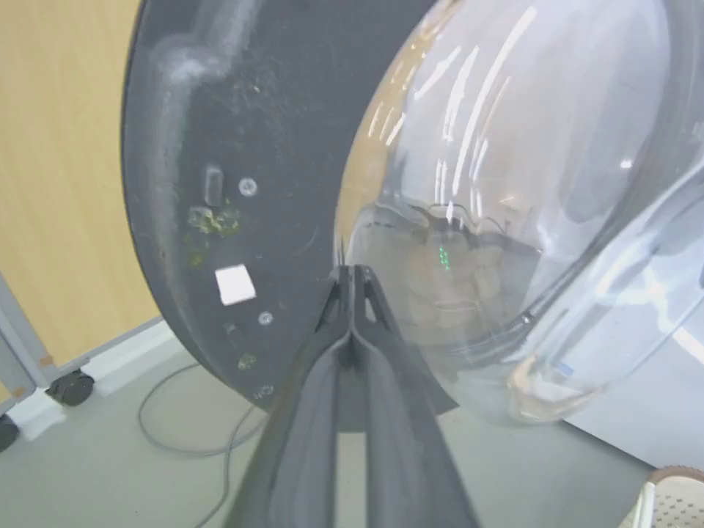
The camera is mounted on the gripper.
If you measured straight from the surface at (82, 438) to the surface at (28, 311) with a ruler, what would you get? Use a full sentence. The Euclidean distance from the surface at (82, 438) to the surface at (28, 311) measures 244 mm.
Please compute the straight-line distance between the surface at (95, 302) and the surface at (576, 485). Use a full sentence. The segment joining the surface at (95, 302) and the surface at (576, 485) has a length of 914 mm.
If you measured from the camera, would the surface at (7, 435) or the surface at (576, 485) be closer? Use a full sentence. Of the surface at (576, 485) and the surface at (7, 435), the one nearer the lens is the surface at (576, 485).
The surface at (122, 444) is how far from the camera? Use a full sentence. From the look of it, the surface at (122, 444) is 610 mm from the camera.
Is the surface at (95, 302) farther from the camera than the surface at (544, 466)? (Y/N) Y.
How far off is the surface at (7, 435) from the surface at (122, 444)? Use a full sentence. The surface at (7, 435) lies at a distance from the surface at (122, 444) of about 236 mm.
